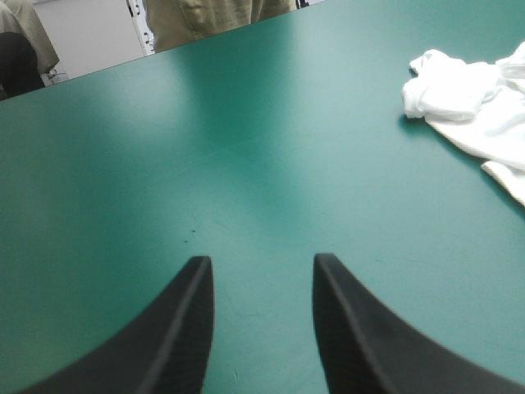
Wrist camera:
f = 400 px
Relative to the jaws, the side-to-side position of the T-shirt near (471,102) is twenty-four centimetres to the right.
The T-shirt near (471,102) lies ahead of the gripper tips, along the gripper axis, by thirty-six centimetres.
